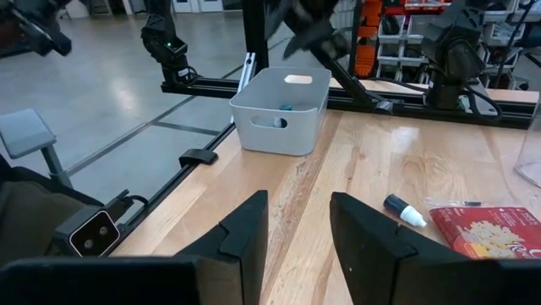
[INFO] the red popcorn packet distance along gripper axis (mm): 134
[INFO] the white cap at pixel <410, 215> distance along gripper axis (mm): 164
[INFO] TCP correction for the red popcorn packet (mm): 209 to the right / 115 down
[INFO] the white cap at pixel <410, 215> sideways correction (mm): 144 to the right
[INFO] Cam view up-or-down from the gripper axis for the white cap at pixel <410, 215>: down
